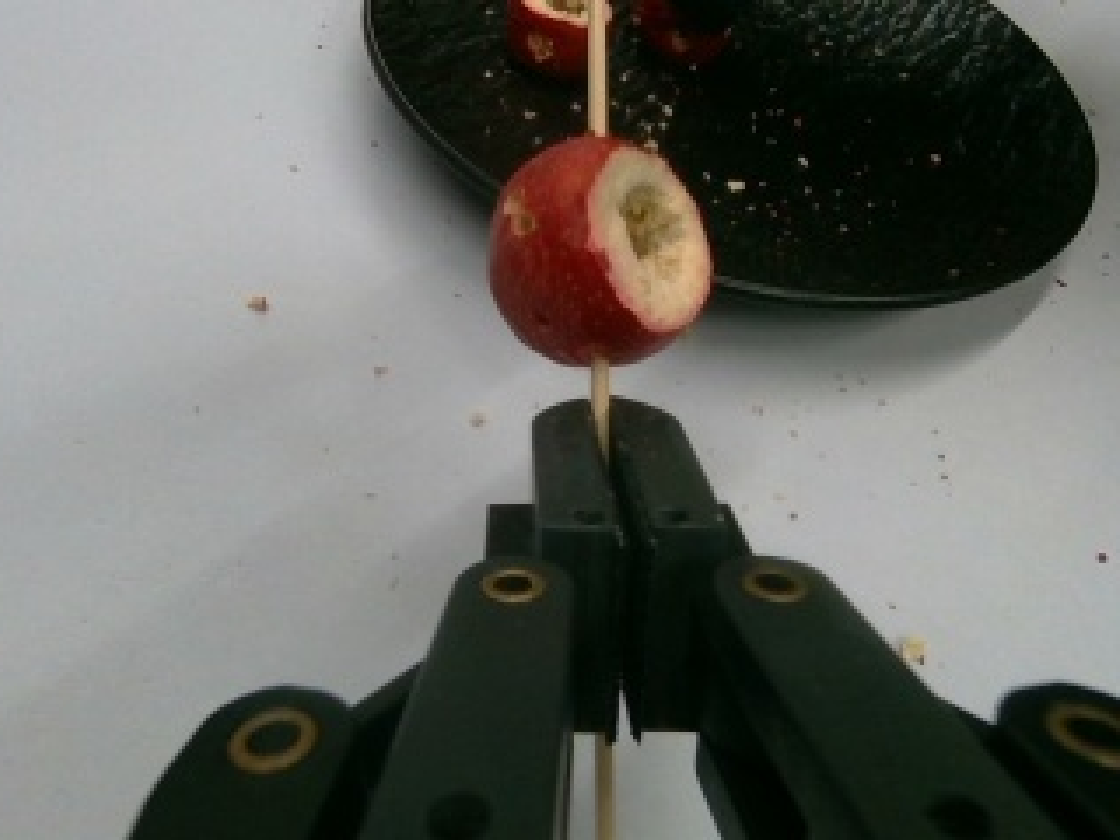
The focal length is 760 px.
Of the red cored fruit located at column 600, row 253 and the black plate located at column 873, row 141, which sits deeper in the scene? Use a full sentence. Of the two, the red cored fruit located at column 600, row 253 and the black plate located at column 873, row 141, the farther is the black plate.
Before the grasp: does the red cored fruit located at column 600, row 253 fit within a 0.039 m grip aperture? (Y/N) Y
